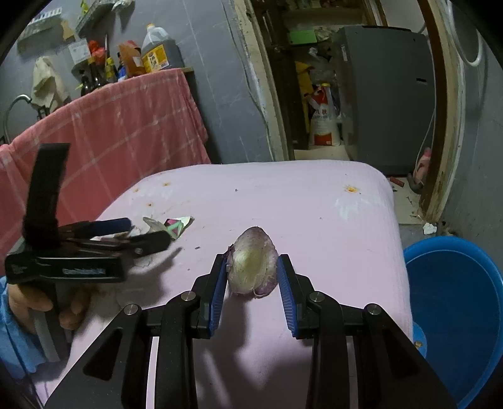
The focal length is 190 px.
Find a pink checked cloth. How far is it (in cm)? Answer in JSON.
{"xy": [104, 142], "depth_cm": 30.8}
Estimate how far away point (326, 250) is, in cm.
13.0
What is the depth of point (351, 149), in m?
1.05
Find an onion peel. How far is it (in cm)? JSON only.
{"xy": [253, 263], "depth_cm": 11.1}
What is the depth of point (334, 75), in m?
1.08
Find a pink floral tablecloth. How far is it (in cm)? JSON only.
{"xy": [314, 201], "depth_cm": 17.8}
